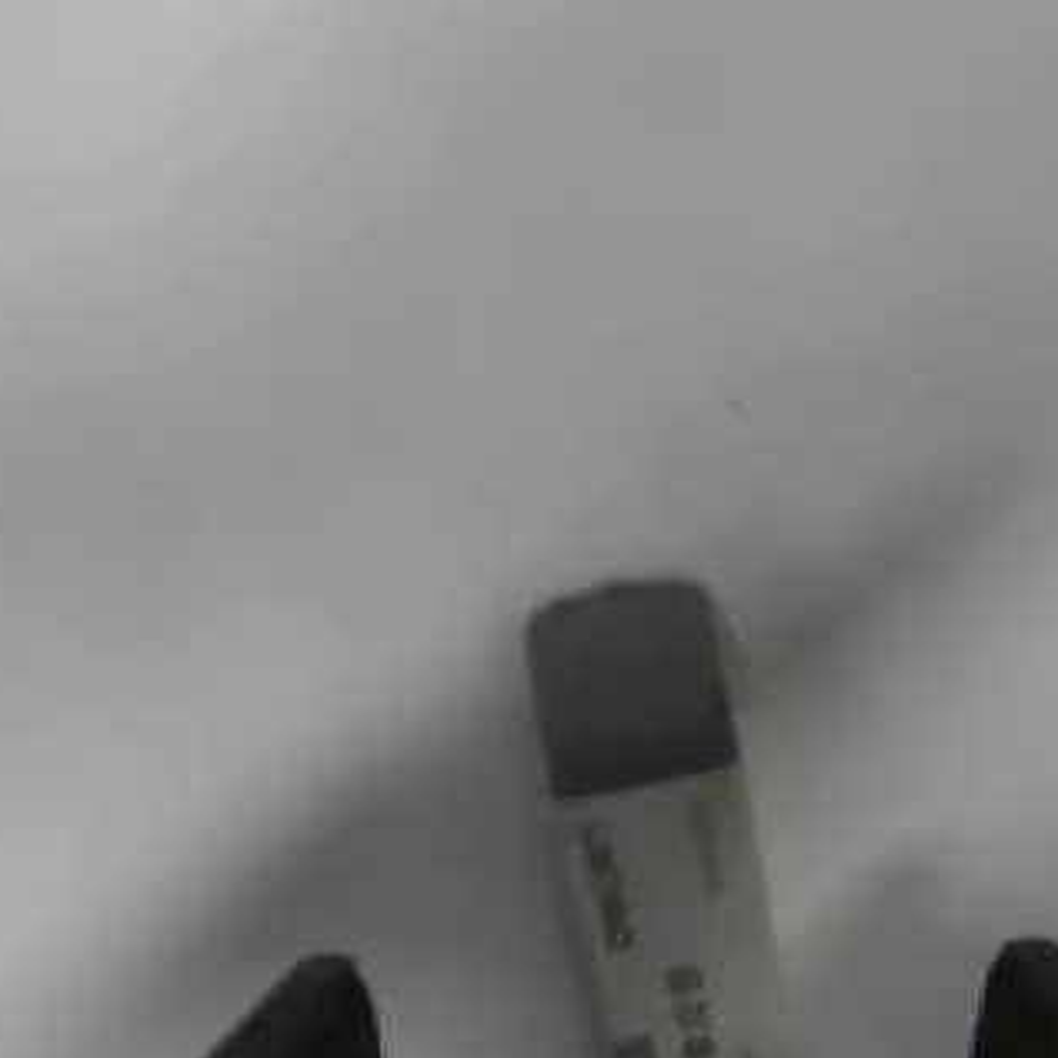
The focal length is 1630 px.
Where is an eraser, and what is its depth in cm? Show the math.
Pixel: (655, 832)
Opposite edges: (589, 953), (768, 912)
Size in pixels = √((768 − 589)² + (953 − 912)²) = 184 px
True size ≈ 1.5 cm
Distance from the camera = focal length × true size / size in pixels = 1630 × 1.5 / 184 = 13.3 cm
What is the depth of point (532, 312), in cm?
12.1
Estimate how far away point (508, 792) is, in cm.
13.7
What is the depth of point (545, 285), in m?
0.120
